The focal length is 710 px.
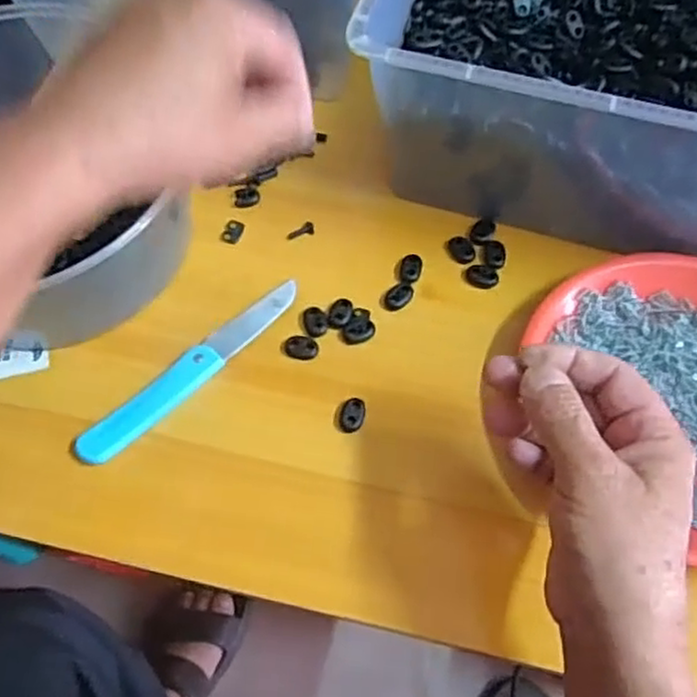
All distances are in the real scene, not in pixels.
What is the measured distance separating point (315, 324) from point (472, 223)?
5.30 inches

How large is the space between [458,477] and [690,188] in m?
0.232

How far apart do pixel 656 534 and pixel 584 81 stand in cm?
33.5

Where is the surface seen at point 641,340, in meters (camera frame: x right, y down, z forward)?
(0.184, -0.005, 0.444)

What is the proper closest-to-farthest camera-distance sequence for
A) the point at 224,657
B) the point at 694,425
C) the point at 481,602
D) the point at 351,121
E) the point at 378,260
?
the point at 481,602
the point at 694,425
the point at 378,260
the point at 351,121
the point at 224,657

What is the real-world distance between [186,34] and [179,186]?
0.188 ft

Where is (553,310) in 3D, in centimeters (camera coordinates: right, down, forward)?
(12.9, -2.4, 44.3)

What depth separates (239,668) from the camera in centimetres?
79.9

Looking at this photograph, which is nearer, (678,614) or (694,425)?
(678,614)

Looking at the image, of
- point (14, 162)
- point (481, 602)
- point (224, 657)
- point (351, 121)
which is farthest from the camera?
point (224, 657)

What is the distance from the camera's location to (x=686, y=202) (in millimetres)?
449

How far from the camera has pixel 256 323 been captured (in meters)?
0.465

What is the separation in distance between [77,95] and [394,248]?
0.271 meters

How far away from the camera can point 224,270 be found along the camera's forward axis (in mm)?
491

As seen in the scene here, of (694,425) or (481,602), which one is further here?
(694,425)

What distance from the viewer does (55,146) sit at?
25.8 centimetres

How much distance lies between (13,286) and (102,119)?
7.3 cm

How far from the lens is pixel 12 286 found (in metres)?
0.277

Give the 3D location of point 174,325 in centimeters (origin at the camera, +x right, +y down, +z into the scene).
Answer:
(-11.5, -1.5, 47.4)

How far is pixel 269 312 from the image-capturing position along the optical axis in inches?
18.49

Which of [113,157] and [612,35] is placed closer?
[113,157]

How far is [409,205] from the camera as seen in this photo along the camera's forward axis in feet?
1.679

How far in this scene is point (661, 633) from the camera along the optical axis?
270 mm
